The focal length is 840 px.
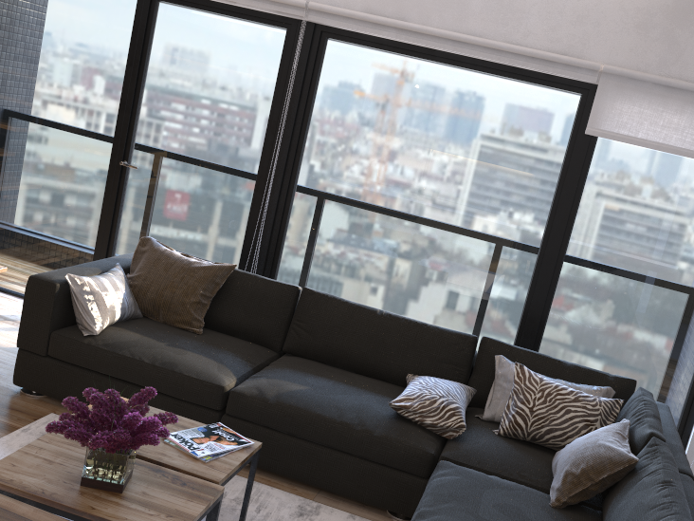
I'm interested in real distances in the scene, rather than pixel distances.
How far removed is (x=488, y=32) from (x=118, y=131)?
2271 millimetres

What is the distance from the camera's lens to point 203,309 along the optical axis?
4.35 meters

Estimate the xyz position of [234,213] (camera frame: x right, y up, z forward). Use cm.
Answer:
(-67, 28, 502)

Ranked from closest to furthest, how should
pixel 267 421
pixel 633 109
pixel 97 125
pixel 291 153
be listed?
pixel 267 421
pixel 633 109
pixel 291 153
pixel 97 125

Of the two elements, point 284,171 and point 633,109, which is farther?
point 284,171

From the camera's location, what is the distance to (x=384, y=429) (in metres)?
3.61

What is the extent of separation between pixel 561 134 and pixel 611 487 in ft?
6.37

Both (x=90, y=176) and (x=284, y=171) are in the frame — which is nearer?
(x=284, y=171)

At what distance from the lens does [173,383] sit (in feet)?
12.4

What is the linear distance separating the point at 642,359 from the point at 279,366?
1.97 meters

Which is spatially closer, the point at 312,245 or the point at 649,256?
the point at 649,256

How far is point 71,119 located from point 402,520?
10.5 feet

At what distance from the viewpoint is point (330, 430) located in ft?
11.9

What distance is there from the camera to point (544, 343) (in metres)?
4.63

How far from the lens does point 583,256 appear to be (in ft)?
14.8

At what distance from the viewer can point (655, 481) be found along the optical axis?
287 cm

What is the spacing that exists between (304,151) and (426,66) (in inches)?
33.1

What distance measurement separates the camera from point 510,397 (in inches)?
152

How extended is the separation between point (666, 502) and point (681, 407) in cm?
196

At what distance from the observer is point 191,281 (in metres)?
4.33

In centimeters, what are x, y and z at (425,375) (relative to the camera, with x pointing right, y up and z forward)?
(39, -57, 417)

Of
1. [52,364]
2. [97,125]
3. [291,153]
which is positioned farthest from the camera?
[97,125]

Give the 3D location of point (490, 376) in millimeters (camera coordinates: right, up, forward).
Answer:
(707, -569, 4112)
